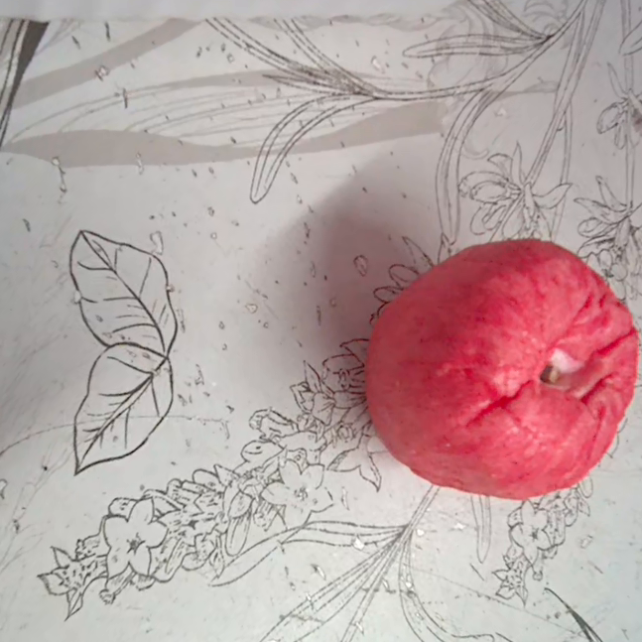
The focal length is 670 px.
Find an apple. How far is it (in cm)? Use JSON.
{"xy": [501, 365], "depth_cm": 16.6}
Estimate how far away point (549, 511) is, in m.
0.248
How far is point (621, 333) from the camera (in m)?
0.181
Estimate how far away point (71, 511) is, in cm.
19.0
